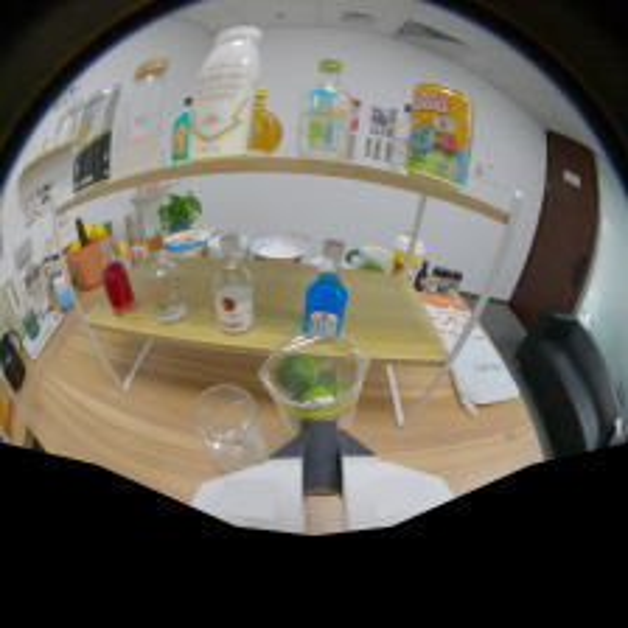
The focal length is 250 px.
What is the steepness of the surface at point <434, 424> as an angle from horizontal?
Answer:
0°.
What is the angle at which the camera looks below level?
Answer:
37°.
